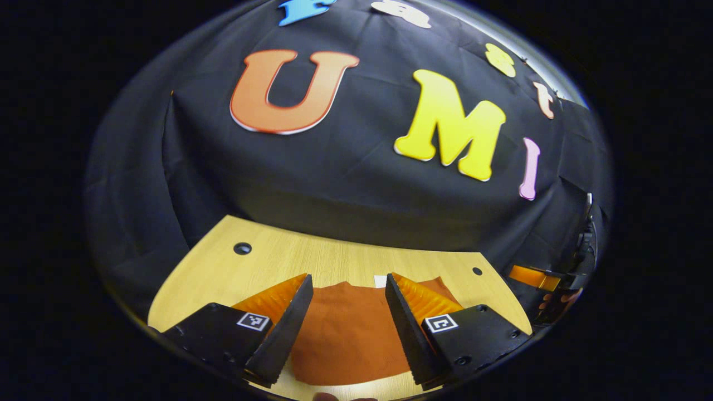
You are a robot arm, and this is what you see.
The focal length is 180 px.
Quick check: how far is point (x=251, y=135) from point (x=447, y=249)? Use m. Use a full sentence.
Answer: Going straight from point (x=251, y=135) to point (x=447, y=249) covers 0.735 meters.
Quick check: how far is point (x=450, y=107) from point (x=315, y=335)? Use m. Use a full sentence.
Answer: Going straight from point (x=450, y=107) to point (x=315, y=335) covers 0.621 meters.
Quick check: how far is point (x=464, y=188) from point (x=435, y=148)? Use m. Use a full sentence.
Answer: Going straight from point (x=464, y=188) to point (x=435, y=148) covers 0.158 meters.
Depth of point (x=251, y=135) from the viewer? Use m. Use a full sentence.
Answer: Point (x=251, y=135) is at a depth of 0.355 meters.
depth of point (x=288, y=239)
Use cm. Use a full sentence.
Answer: Point (x=288, y=239) sits 48.1 centimeters from the camera.
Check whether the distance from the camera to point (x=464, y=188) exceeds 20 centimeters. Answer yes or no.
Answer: yes
